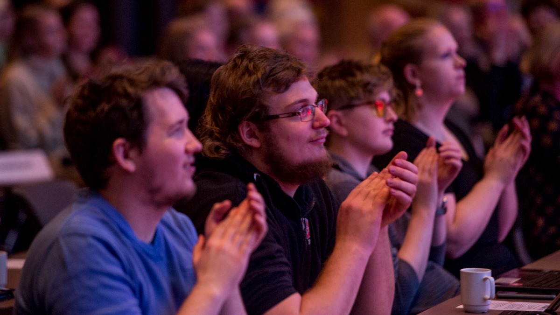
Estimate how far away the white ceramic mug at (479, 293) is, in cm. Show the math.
Edge pixels: (477, 268), (477, 313)
Real size ≈ 12.0 cm
Size in pixels = 313 - 268 = 45 px
Focal length ≈ 1500 px
Depth = focal length * real size / size in pixels = 1500 * 12.0 / 45 = 400.0 cm
